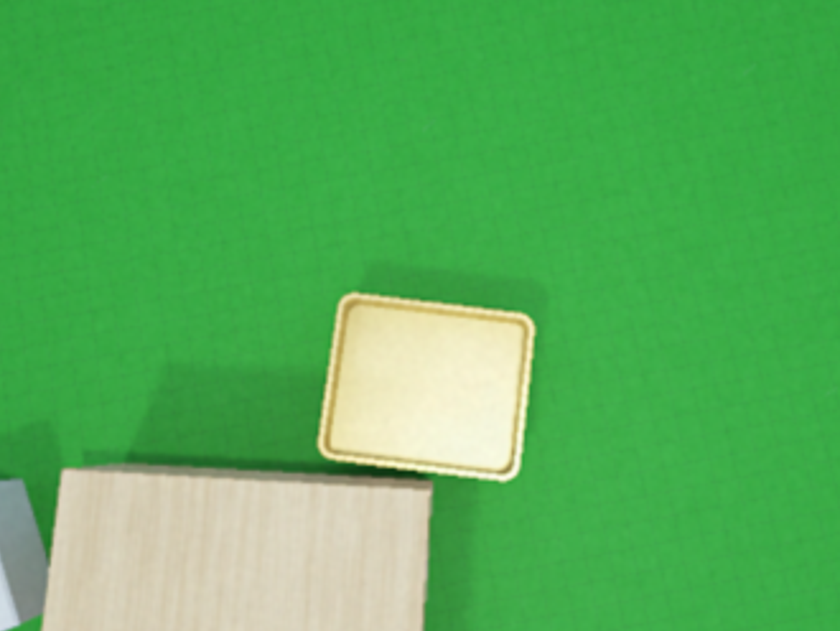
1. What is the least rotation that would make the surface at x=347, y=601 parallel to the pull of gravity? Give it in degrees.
90
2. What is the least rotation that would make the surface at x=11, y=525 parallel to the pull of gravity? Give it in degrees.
0
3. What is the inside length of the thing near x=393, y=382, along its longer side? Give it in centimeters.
9
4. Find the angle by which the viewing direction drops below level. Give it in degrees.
83
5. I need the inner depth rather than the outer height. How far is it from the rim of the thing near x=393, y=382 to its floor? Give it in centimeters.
3
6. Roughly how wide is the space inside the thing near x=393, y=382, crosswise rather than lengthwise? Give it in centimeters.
7
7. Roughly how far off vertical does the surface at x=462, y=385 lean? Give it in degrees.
90
